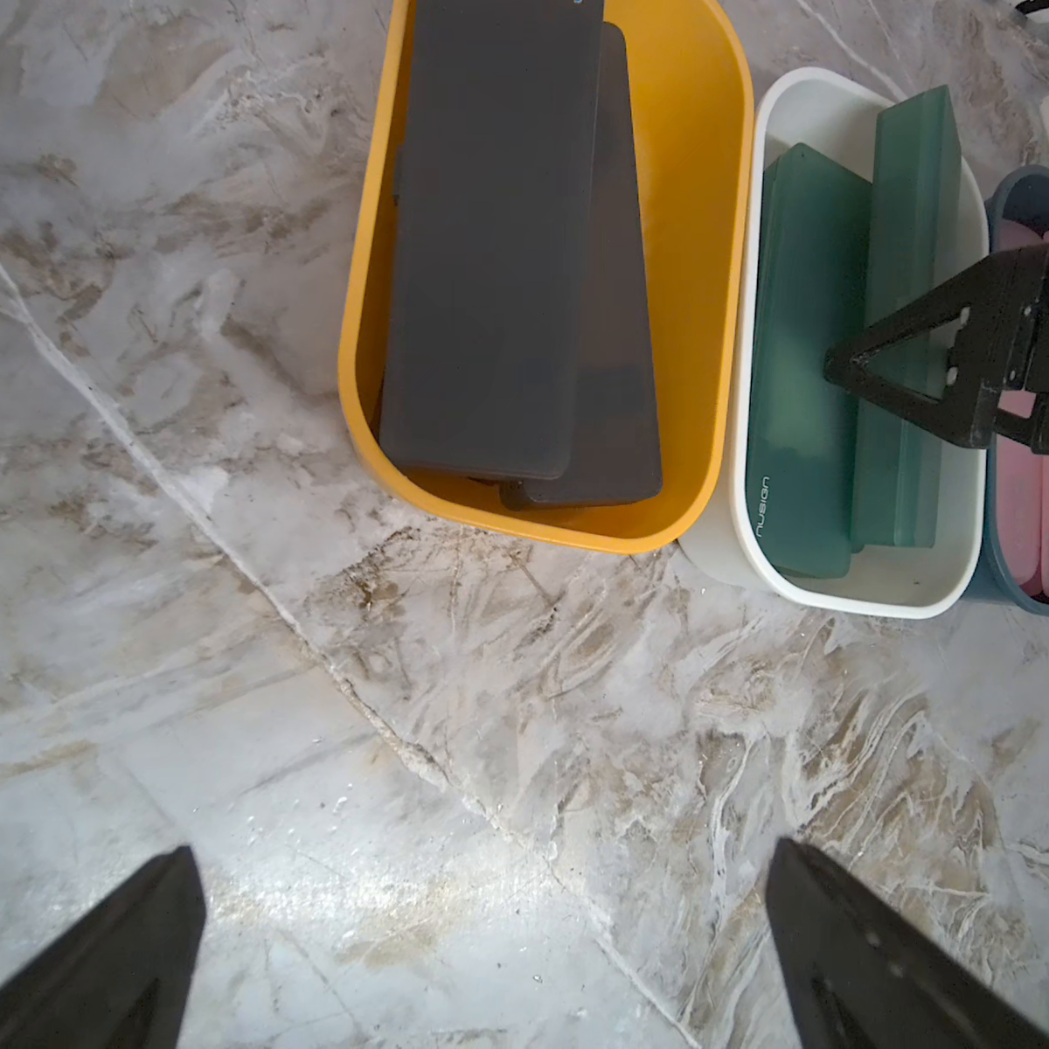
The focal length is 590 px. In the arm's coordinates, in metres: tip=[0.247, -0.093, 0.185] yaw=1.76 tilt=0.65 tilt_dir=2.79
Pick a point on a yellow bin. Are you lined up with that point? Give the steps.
Yellow bin: at (690, 78)
Going straight down, the gripper lands at: (339, 702)
Gap right in the image ≈ 0.153 m
Gap up in the image ≈ 0.275 m
Image right, in the arm's axes = (cos(yaw), sin(yaw)) = (cos(1.76), sin(1.76)) = (-0.188, 0.982)
Image up, in the arm's axes = (-sin(yaw), cos(yaw)) = (-0.982, -0.188)
Move = gap right * image right + gap up * image up = 0.153 * (-0.188, 0.982) + 0.275 * (-0.982, -0.188) = (-0.299, 0.099) m
Goal = tip + move = (0.247, -0.093) + (-0.299, 0.099) = (-0.052, 0.006) m
Length of the move = sqrt((-0.299)^2 + 0.099^2) = 0.315 m
Lined up (within 0.02 m)? 0.315 >= 0.02, so no
